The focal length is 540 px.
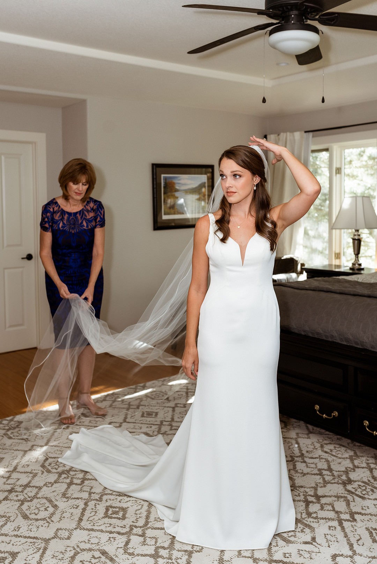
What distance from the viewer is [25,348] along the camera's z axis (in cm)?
562

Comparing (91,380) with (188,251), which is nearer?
(188,251)

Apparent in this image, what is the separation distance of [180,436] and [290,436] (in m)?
1.20

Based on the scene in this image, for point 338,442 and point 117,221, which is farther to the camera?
point 117,221

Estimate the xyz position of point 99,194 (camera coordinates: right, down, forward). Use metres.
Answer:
(-0.86, -0.85, 5.21)

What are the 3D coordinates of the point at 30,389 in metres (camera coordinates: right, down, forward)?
(-0.97, 0.67, 3.33)

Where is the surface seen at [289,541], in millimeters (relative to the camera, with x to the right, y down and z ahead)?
(424, 1089, 2264)

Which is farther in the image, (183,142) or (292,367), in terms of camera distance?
(183,142)

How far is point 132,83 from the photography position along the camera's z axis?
462 cm

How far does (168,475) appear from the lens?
98.7 inches

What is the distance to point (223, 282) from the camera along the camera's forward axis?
7.20 ft

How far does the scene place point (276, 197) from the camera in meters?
6.26

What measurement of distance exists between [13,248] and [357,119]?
3.75 metres

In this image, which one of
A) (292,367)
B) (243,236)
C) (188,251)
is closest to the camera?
(243,236)

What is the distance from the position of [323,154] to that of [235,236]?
168 inches

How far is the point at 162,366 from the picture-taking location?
4789 millimetres

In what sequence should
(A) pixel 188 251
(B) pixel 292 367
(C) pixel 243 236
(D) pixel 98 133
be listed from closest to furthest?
(C) pixel 243 236
(A) pixel 188 251
(B) pixel 292 367
(D) pixel 98 133

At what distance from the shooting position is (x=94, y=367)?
150 inches

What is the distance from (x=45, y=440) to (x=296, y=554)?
174 centimetres

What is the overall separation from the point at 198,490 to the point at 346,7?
2.77 metres

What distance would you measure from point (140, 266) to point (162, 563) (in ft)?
12.2

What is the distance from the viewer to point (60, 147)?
555 centimetres

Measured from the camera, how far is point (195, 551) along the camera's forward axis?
220 centimetres
